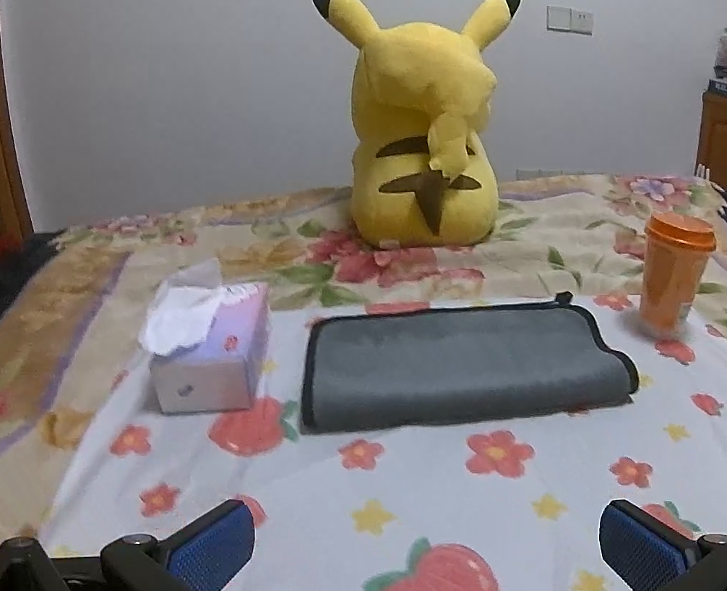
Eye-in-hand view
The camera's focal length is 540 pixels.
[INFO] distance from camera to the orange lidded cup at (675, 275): 0.500m
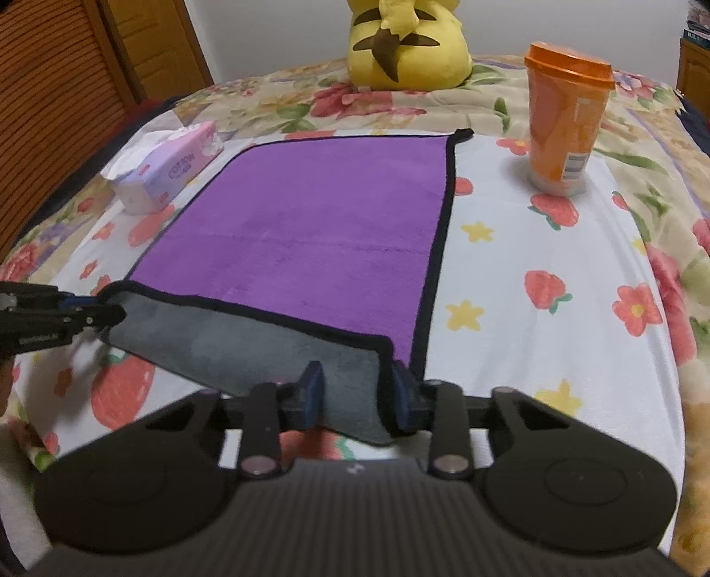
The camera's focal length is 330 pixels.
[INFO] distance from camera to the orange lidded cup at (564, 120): 0.199m
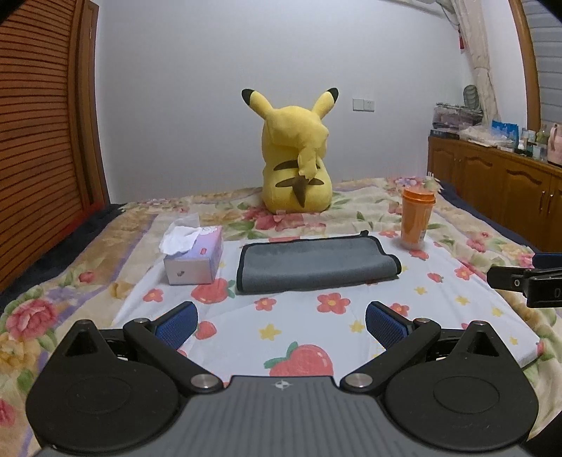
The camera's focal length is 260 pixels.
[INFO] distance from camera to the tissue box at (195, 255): 0.448m
